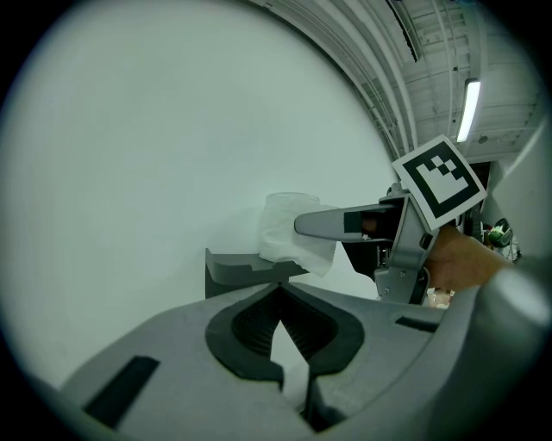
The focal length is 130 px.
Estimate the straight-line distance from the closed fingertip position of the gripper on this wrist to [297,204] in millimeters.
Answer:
90

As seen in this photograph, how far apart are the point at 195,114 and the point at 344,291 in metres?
0.66

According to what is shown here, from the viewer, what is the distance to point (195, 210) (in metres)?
0.17

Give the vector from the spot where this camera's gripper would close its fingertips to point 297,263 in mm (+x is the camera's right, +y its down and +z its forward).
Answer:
(17, 0, 45)

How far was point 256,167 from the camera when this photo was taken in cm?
23.5

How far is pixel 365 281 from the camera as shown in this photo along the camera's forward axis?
56.4 cm

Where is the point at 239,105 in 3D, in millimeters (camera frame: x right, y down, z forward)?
(-78, -238, 213)

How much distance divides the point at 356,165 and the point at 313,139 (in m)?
0.35

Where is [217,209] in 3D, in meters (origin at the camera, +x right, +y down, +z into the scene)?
(-0.092, -0.016, 0.192)

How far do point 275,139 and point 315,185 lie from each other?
0.514 ft

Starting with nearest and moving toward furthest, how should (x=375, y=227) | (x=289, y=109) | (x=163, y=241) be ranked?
(x=375, y=227) → (x=163, y=241) → (x=289, y=109)

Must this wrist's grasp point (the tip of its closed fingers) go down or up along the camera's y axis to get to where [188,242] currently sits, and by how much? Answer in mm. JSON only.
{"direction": "up", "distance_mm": 21}

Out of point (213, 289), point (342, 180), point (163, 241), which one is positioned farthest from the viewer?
point (342, 180)

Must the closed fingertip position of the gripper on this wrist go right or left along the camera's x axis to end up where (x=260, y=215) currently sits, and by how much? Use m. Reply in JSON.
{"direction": "left", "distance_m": 0.039}

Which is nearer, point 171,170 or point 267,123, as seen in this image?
point 171,170

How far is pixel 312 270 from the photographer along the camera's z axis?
15.5 cm

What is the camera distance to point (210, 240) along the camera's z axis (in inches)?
7.21

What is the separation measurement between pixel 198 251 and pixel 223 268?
0.304 feet

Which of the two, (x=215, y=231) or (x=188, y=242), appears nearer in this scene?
(x=188, y=242)

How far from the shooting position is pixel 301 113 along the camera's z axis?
328 millimetres

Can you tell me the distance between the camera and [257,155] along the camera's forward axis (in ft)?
0.78

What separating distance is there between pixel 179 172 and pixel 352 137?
77.8cm

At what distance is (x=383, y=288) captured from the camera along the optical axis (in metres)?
0.10

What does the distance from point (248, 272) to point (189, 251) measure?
109 mm

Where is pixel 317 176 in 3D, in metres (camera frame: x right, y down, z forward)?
(0.115, -0.124, 0.348)

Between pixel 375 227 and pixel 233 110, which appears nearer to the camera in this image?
pixel 375 227

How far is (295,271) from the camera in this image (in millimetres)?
154
